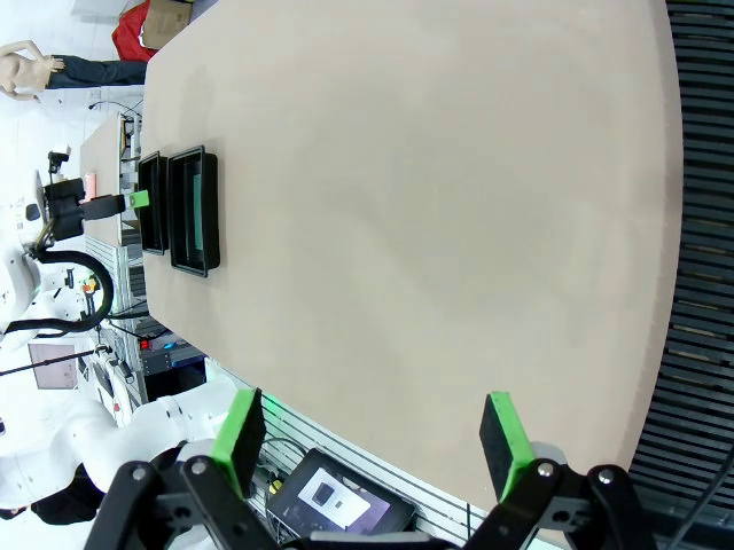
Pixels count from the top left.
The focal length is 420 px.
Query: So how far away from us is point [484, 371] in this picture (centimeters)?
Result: 31.6 centimeters
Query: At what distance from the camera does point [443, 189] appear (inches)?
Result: 12.5 inches
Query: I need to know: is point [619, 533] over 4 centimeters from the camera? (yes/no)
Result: Yes
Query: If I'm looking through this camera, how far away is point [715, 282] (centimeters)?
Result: 17.5 centimeters
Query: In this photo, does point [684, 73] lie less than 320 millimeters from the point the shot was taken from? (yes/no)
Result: Yes
